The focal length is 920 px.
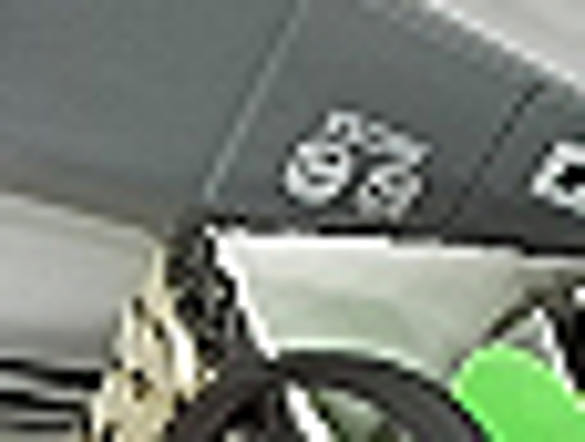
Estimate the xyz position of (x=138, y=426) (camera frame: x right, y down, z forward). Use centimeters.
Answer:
(-4.7, 6.4, 29.3)

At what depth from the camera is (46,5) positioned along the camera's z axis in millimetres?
393

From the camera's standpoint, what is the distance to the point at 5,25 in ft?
1.288

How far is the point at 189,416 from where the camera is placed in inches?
9.56

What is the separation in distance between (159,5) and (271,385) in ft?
0.727

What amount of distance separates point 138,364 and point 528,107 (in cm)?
26.5

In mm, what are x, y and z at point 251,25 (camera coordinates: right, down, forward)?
(-15, -82, 417)

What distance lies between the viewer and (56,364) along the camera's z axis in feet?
1.775

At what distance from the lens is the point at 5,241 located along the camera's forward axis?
49.5 centimetres

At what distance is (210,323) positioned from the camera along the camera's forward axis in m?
0.275

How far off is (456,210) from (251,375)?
11.47 inches

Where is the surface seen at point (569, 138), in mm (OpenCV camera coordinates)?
(149, -46, 491)

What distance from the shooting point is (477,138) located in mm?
477

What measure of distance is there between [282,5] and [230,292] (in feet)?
0.576

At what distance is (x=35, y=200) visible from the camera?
1.600 ft

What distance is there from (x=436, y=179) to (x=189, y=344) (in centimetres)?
24.3

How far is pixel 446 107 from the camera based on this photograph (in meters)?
0.463

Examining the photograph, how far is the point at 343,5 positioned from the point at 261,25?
0.037 m
